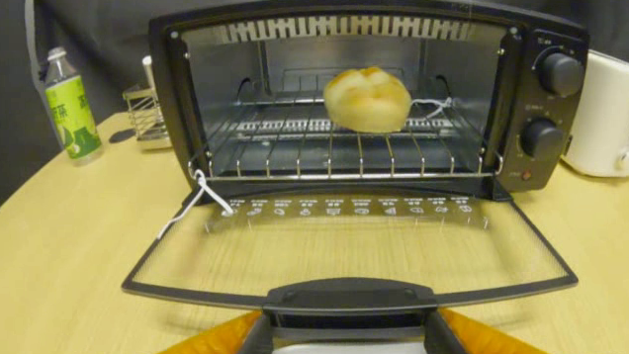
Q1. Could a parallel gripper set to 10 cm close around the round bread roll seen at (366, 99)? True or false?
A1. True.

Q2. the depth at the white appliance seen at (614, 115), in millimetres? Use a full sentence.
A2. The distance from the camera to the white appliance seen at (614, 115) is 250 mm.

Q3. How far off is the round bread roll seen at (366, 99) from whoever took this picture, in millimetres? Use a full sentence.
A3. Looking through the camera, the round bread roll seen at (366, 99) is about 215 mm away.

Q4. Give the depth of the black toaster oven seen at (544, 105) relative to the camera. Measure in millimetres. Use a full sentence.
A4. Along the camera's viewing axis, the black toaster oven seen at (544, 105) is 204 mm out.

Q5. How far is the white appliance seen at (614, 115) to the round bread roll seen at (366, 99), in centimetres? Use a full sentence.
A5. The distance from the white appliance seen at (614, 115) to the round bread roll seen at (366, 99) is 27.9 cm.

